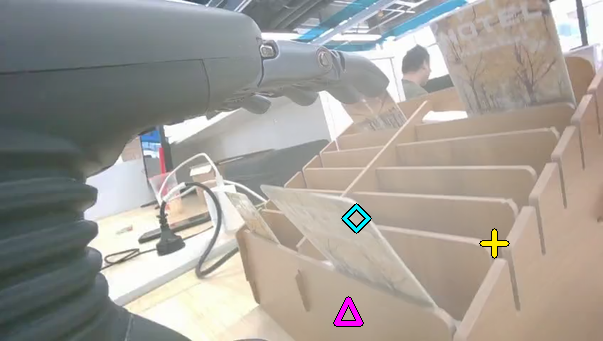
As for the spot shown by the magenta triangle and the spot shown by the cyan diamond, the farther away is the spot shown by the magenta triangle.
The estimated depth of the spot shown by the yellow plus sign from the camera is 0.124 m.
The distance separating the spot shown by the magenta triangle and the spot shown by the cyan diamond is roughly 0.076 m.
